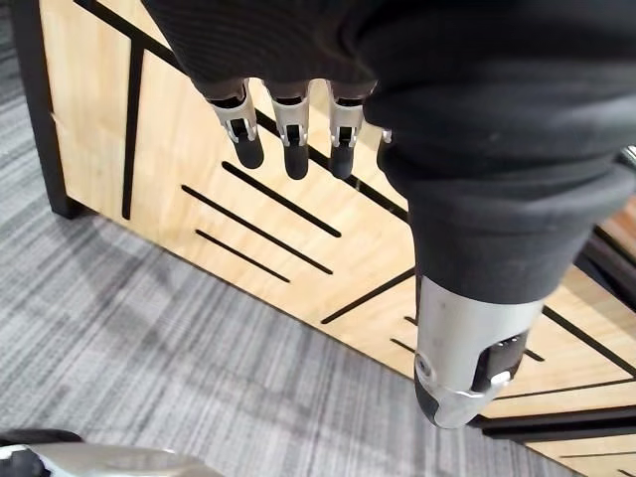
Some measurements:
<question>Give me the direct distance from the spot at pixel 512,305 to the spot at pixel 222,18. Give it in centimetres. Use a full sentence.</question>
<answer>From the spot at pixel 512,305 to the spot at pixel 222,18 it is 9.2 cm.</answer>
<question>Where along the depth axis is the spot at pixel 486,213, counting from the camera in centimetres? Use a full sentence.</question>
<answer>The range from the camera to the spot at pixel 486,213 is 5.7 cm.</answer>
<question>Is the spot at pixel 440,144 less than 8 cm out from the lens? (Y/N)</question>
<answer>Y</answer>
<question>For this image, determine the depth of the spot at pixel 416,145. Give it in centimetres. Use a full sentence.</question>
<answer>In this image, the depth of the spot at pixel 416,145 is roughly 6.1 cm.</answer>
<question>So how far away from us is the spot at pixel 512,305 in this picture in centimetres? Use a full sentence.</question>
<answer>In this image, the depth of the spot at pixel 512,305 is roughly 6.9 cm.</answer>
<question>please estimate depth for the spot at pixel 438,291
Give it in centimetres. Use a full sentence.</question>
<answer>The spot at pixel 438,291 lies at roughly 7.6 cm from the camera.</answer>
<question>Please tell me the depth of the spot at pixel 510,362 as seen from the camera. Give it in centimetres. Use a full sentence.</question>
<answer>Relative to the camera, the spot at pixel 510,362 sits at a depth of 8.0 cm.</answer>
